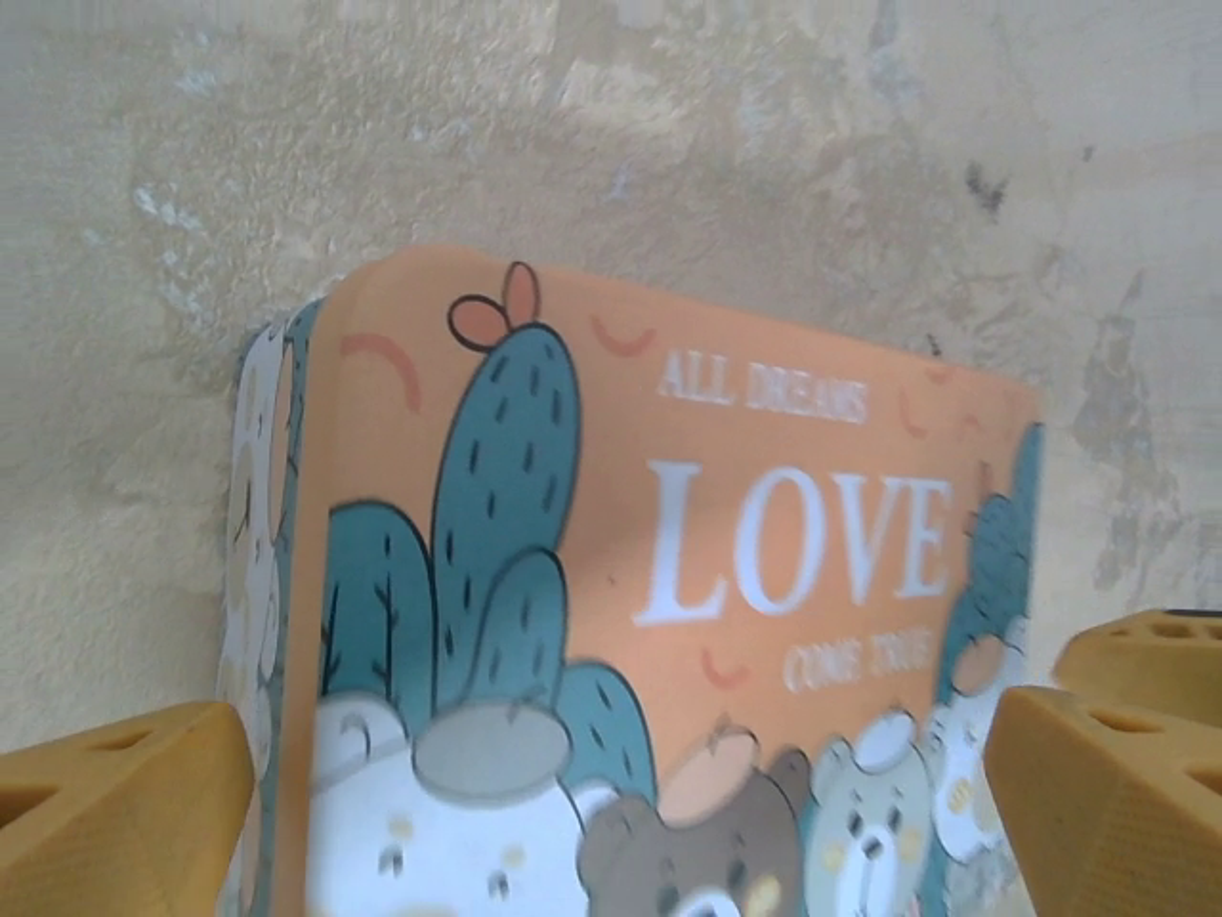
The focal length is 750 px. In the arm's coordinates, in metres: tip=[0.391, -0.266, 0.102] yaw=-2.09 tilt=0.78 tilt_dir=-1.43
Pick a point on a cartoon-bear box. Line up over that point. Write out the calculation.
Cartoon-bear box: at (715, 851)
Where the gripper would land: (558, 705)
Offset right in the image ≈ 0.032 m
Offset up in the image ≈ -0.031 m
Image right, in the arm's axes = (cos(yaw), sin(yaw)) = (cos(-2.09), sin(-2.09)) = (-0.496, -0.868)
Image up, in the arm's axes = (-sin(yaw), cos(yaw)) = (0.868, -0.496)
Move = offset right · image right + offset up · image up = 0.032 · (-0.496, -0.868) + (-0.031) · (0.868, -0.496) = (-0.043, -0.012) m
Target = tip + move = (0.391, -0.266) + (-0.043, -0.012) = (0.348, -0.278) m
Length of the move = √((-0.043)² + (-0.012)²) = 0.045 m
Already lined up (within 0.02 m)? 0.045 ≥ 0.02, so no
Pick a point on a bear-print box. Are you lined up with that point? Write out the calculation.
Bear-print box: at (625, 587)
Where the gripper would land: (558, 705)
Offset right in the image ≈ 0.012 m
Offset up in the image ≈ 0.016 m
Image right, in the arm's axes = (cos(yaw), sin(yaw)) = (cos(-2.09), sin(-2.09)) = (-0.496, -0.868)
Image up, in the arm's axes = (-sin(yaw), cos(yaw)) = (0.868, -0.496)
Move = offset right · image right + offset up · image up = 0.012 · (-0.496, -0.868) + 0.016 · (0.868, -0.496) = (0.008, -0.018) m
Target = tip + move = (0.391, -0.266) + (0.008, -0.018) = (0.399, -0.284) m
Length of the move = √(0.008² + (-0.018)²) = 0.01970 m
Lined up (within 0.02 m)? 0.01970 < 0.02, so yes
